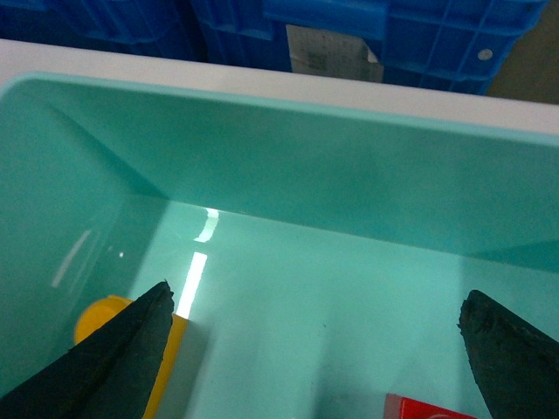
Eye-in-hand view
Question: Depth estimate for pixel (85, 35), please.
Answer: roughly 0.361 m

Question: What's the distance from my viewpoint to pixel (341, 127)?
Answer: roughly 0.133 m

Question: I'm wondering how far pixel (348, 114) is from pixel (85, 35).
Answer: roughly 0.359 m

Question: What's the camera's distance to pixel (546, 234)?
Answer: roughly 0.163 m

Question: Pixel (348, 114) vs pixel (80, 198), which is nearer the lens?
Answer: pixel (348, 114)

